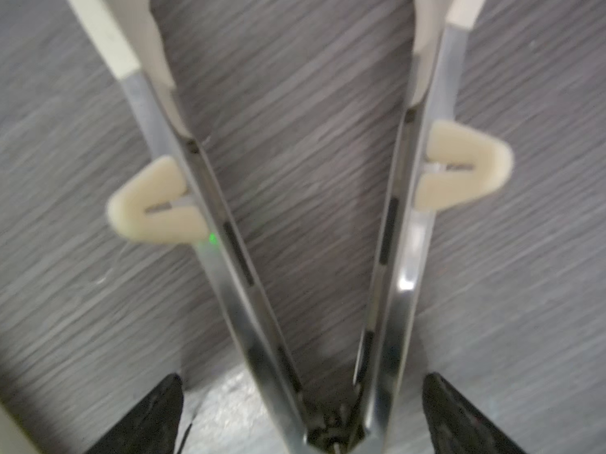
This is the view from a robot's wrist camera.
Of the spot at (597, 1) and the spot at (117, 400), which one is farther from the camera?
The spot at (117, 400)
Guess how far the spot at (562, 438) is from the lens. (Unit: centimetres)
About 9.9 cm
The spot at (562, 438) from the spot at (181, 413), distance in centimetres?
About 14.1 cm
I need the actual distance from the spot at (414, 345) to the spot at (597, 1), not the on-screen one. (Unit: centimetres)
About 11.1 cm
